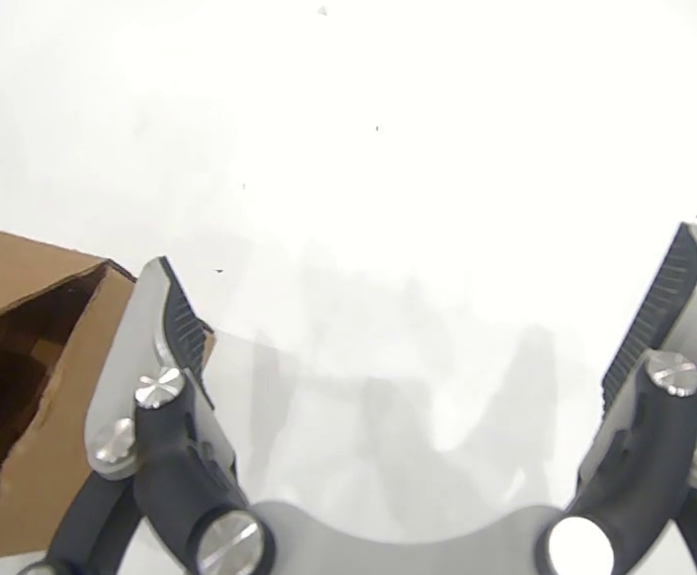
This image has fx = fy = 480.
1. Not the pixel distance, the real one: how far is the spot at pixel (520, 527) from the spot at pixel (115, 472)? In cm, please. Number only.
6.5
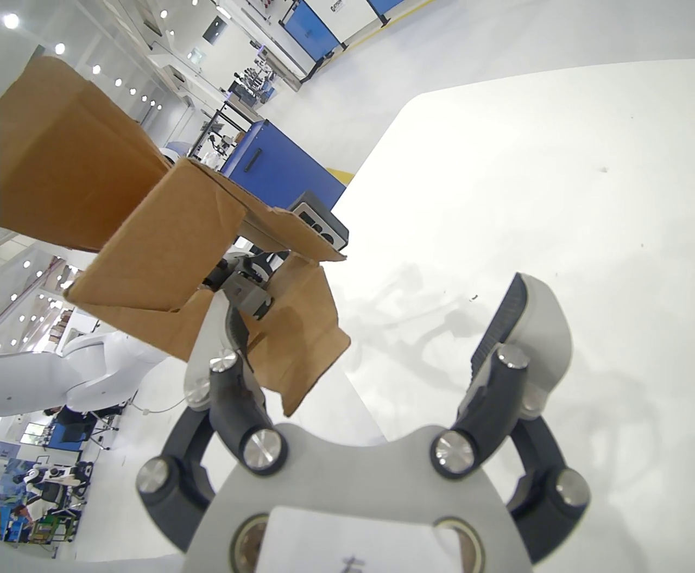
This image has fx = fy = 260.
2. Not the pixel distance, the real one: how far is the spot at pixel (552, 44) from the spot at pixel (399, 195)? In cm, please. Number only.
179.8
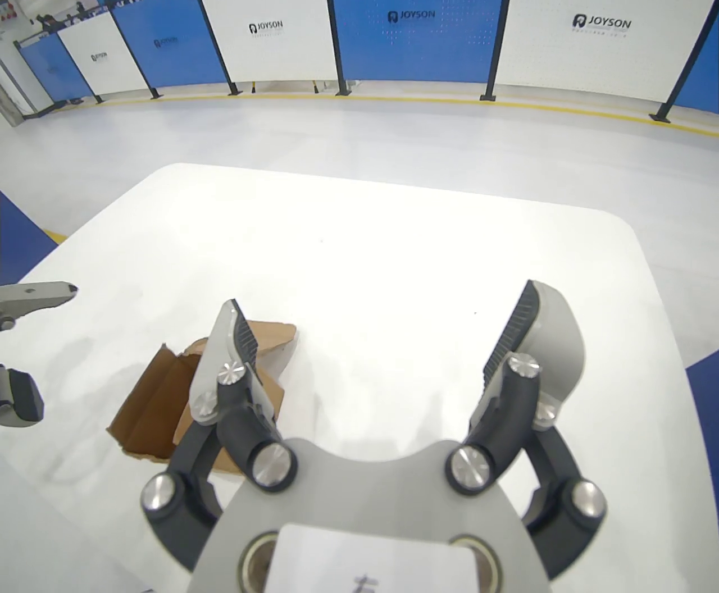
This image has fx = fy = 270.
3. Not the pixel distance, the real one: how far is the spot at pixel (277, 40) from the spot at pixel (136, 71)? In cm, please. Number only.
250.0
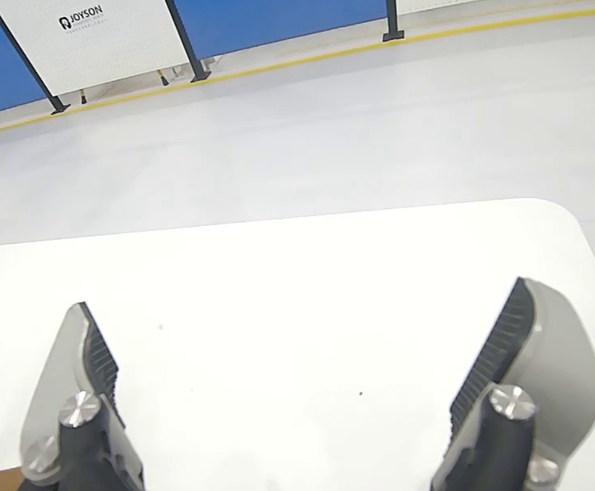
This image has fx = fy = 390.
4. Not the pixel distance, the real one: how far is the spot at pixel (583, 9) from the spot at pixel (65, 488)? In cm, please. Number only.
342.6
